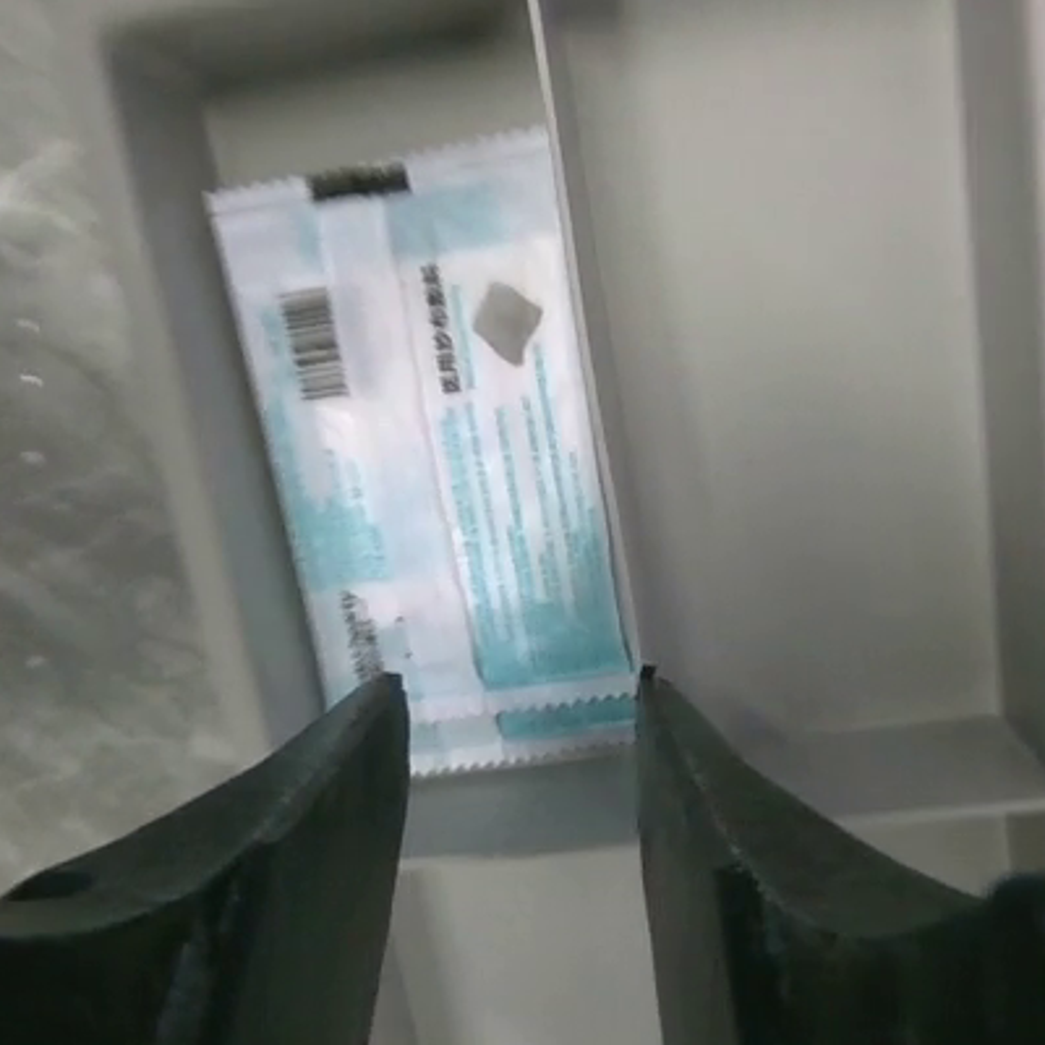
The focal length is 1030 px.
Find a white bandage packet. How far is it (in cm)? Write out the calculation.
Pixel: (406, 317)
Edge pixels: (382, 194), (499, 762)
Apparent size = sqrt((499 - 382)^2 + (762 - 194)^2) = 580 px
True size: about 10.7 cm
Distance = focal length * true size / apparent size = 1030 * 10.7 / 580 = 19.0 cm
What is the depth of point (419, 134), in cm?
18.1
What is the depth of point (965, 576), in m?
0.191
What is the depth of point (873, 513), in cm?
18.9
